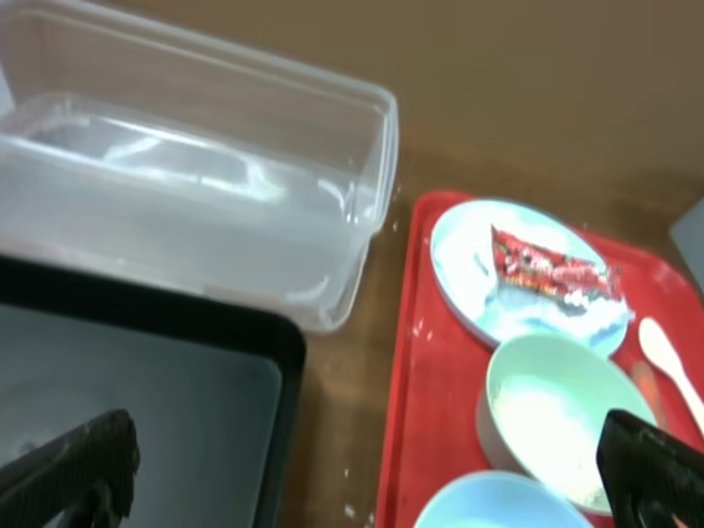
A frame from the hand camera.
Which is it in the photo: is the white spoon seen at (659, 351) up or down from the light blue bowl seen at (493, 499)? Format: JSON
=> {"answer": "up"}
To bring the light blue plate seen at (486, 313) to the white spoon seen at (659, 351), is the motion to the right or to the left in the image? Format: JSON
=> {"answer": "right"}
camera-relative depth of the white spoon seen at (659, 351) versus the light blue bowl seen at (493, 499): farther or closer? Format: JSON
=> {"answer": "farther"}
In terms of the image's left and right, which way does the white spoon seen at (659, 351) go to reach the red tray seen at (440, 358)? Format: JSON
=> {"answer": "left"}
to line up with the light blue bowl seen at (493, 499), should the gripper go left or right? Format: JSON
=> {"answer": "right"}
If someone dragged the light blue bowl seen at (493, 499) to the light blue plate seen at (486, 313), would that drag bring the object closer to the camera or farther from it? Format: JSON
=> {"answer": "farther"}
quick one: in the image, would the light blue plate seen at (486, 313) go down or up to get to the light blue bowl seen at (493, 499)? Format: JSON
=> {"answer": "down"}
